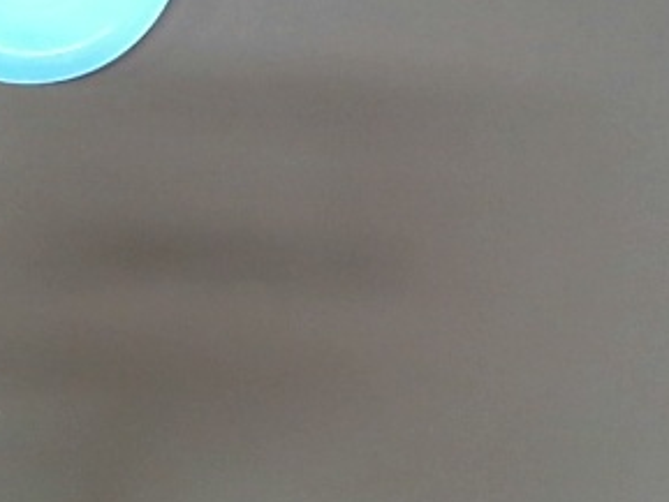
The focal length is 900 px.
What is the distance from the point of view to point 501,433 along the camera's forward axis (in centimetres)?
65.3

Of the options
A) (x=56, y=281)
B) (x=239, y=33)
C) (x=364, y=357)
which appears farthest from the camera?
(x=364, y=357)

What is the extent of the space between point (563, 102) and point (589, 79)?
0.020 m

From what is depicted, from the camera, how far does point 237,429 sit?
623 mm

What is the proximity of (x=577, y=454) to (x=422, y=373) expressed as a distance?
5.36 inches

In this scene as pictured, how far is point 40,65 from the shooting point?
0.510m

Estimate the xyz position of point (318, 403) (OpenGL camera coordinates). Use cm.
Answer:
(-1.3, -10.5, -62.4)

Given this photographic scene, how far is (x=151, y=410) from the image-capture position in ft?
1.995

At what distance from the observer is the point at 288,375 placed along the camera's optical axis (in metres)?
0.613

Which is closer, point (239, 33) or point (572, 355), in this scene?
point (239, 33)

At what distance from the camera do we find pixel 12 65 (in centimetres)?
50.7

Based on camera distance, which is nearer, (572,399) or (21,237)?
(21,237)

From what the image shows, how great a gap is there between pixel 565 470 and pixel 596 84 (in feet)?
0.922

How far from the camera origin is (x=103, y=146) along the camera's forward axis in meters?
0.539

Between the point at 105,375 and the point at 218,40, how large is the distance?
0.775 feet

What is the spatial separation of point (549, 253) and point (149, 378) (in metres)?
0.279

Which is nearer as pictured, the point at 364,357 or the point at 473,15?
the point at 473,15

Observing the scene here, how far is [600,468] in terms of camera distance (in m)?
0.675

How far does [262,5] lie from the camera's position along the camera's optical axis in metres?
0.523

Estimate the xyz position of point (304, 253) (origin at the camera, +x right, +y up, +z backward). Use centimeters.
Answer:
(-2.1, -0.1, -58.3)

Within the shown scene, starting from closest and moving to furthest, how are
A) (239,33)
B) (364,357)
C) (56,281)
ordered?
(239,33) → (56,281) → (364,357)

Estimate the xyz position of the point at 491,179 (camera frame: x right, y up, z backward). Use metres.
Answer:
(0.098, 0.046, -0.583)

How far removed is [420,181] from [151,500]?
29.5 cm
